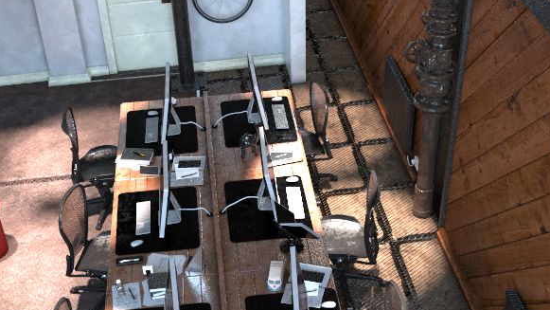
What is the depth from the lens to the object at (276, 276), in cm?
640.2
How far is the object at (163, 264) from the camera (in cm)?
664.2
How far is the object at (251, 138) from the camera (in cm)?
765.0
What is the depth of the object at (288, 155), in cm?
766.8
